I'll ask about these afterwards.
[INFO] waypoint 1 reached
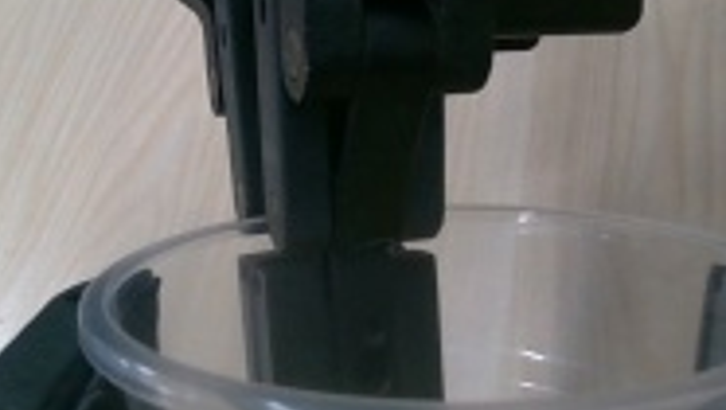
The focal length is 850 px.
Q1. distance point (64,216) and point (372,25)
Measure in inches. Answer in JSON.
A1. {"result_in": 9.6}

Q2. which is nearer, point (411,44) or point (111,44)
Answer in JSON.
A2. {"result": "point (411,44)"}

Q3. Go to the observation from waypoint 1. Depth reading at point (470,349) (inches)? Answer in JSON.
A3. {"result_in": 5.0}

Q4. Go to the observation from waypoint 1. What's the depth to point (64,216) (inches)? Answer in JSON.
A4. {"result_in": 11.8}

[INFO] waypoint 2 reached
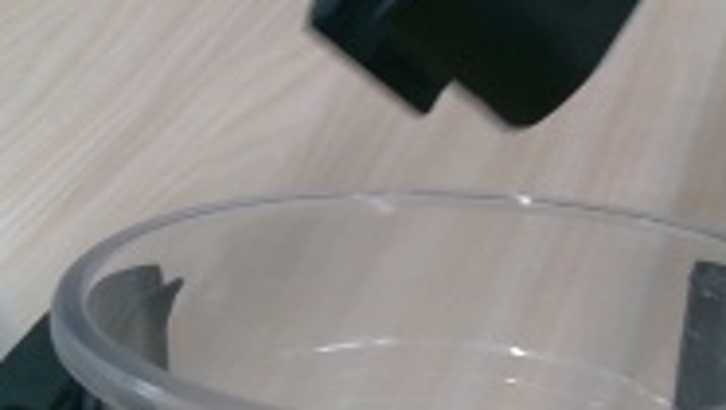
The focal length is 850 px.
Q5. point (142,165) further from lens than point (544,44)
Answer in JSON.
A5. {"result": true}

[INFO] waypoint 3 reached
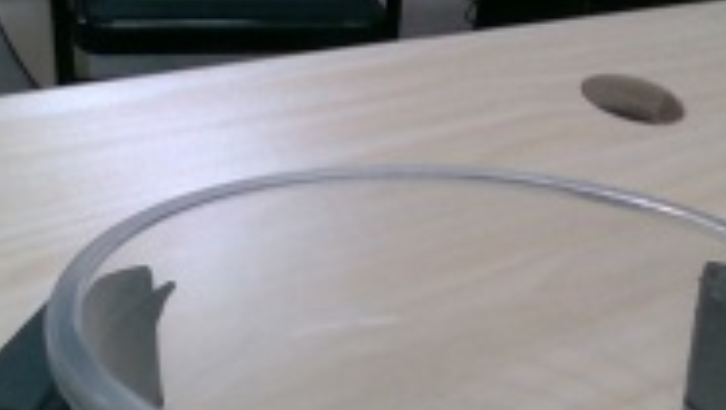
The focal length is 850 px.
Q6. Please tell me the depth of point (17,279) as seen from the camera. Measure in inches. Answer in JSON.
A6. {"result_in": 9.6}

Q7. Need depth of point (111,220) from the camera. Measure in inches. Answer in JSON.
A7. {"result_in": 10.8}

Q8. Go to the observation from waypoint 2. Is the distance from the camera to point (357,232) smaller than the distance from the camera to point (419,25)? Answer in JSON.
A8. {"result": false}

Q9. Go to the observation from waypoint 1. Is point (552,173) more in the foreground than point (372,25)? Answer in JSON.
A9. {"result": false}

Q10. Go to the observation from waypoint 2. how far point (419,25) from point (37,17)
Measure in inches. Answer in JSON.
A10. {"result_in": 13.2}

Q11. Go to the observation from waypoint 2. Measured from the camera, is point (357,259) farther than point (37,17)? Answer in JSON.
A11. {"result": false}

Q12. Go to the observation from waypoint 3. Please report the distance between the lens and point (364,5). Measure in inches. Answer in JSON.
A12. {"result_in": 43.0}

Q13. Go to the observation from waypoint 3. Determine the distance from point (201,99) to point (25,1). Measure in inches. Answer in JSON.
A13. {"result_in": 44.0}

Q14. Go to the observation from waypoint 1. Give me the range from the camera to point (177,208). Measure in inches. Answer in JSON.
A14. {"result_in": 10.9}

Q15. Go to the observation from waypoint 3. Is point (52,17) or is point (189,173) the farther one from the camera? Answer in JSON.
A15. {"result": "point (52,17)"}

